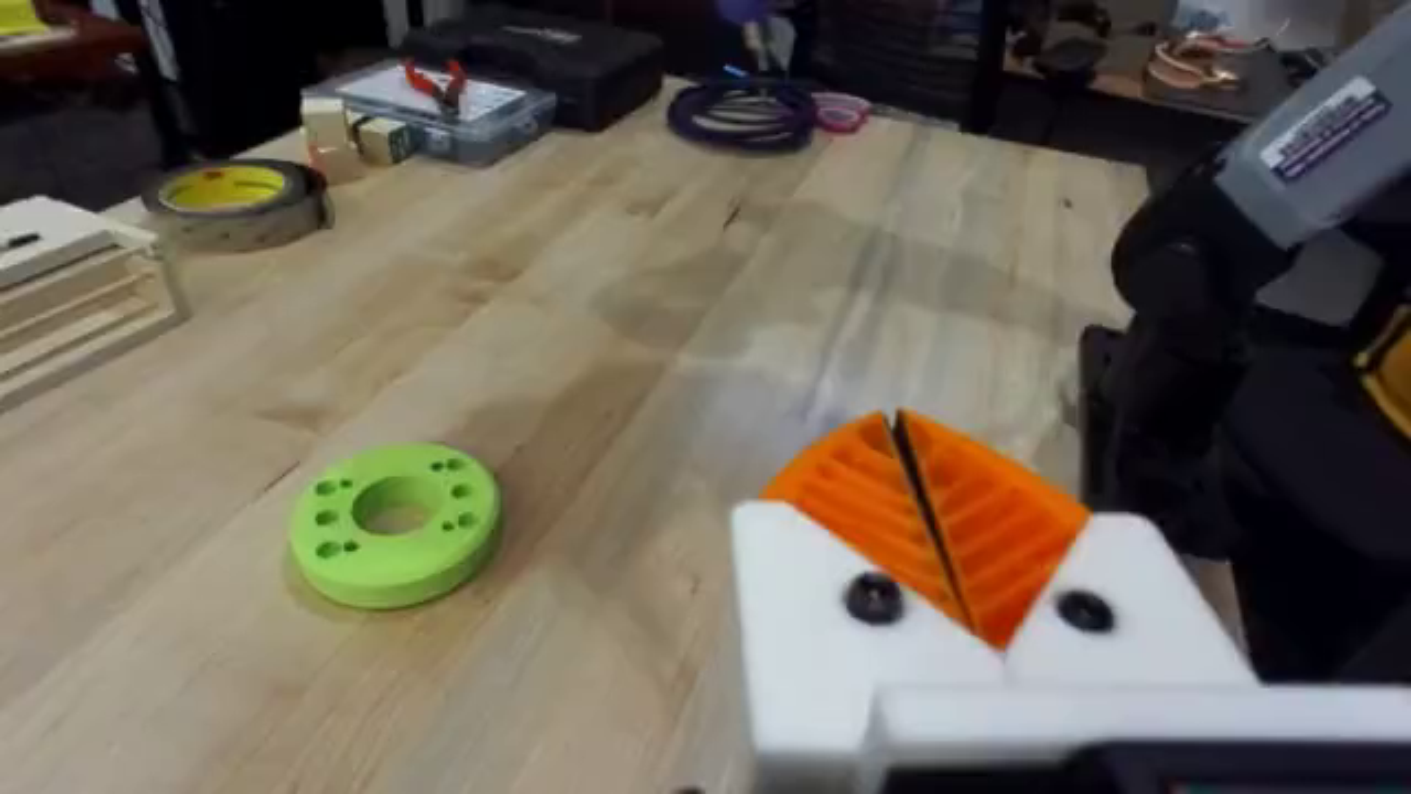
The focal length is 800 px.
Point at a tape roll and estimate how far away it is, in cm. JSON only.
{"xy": [228, 206], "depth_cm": 58.1}
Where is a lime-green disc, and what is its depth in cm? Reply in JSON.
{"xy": [393, 528], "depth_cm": 36.8}
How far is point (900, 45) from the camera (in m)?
1.409
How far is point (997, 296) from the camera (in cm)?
59.6
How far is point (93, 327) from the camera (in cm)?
45.8
